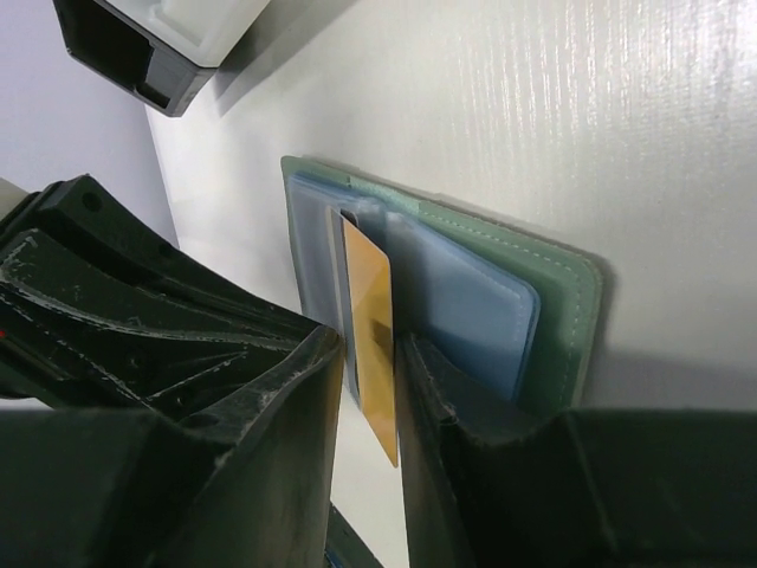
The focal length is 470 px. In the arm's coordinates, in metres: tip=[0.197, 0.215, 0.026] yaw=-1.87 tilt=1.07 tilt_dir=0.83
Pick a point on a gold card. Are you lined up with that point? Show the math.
Gold card: at (369, 296)
Where the gripper would land if it went straight down: (382, 333)
Gap right in the picture ≈ -0.008 m
Gap up in the picture ≈ 0.010 m
Picture right, in the arm's axes = (cos(yaw), sin(yaw)) = (cos(-1.87), sin(-1.87)) = (-0.295, -0.956)
Picture up, in the arm's axes = (-sin(yaw), cos(yaw)) = (0.956, -0.295)
Move = gap right * picture right + gap up * picture up = -0.008 * (-0.295, -0.956) + 0.010 * (0.956, -0.295) = (0.012, 0.005) m
Goal = tip + move = (0.197, 0.215) + (0.012, 0.005) = (0.209, 0.220) m
Length of the move = sqrt(0.012^2 + 0.005^2) = 0.013 m
Lined up (within 0.02 m)? 0.013 < 0.02, so yes
